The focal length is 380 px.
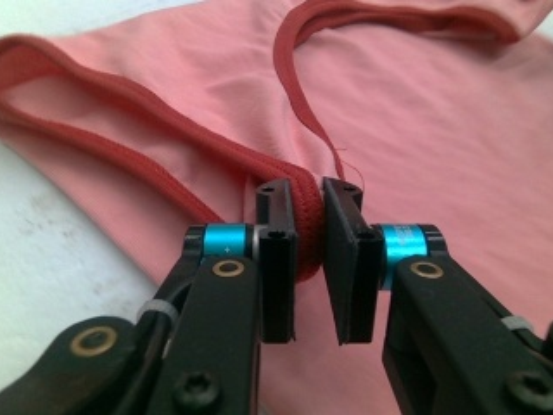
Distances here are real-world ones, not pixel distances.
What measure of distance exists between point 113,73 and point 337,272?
13.8 centimetres

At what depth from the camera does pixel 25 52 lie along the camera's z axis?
155mm

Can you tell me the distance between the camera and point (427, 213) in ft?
0.534

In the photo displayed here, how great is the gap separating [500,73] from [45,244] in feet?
0.880

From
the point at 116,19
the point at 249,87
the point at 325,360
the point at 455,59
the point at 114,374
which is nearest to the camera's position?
the point at 114,374

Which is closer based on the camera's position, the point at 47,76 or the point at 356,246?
the point at 356,246

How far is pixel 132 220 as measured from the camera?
126mm

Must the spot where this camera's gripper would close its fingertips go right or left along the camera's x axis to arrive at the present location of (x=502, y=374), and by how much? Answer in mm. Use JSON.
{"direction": "right", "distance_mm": 21}

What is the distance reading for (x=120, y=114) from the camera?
160 mm

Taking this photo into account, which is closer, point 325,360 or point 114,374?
point 114,374

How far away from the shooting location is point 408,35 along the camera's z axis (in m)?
0.244

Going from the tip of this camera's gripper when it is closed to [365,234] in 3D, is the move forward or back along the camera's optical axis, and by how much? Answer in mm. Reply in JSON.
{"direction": "back", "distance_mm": 30}

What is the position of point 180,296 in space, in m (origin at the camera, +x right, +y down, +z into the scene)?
(-0.019, 0.017, 0.073)

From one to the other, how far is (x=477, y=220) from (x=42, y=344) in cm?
17.1

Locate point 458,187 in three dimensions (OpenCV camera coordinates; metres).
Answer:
(0.085, -0.009, 0.175)

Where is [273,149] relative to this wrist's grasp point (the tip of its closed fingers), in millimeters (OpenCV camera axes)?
(-10, -25, 38)

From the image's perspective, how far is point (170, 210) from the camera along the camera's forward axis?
5.23 inches

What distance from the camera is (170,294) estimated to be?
0.072m

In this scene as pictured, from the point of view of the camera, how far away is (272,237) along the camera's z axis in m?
0.081

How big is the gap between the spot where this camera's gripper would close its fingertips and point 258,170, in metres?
0.028

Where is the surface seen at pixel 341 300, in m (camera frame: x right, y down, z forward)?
(0.015, 0.021, 0.087)

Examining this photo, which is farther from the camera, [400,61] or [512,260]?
[400,61]

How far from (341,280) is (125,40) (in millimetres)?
166

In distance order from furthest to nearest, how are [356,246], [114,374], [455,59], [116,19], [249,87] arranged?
[455,59], [116,19], [249,87], [356,246], [114,374]

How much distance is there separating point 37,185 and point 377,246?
0.129 meters

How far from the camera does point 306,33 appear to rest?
0.219 m

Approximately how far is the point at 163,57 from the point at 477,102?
0.177 metres
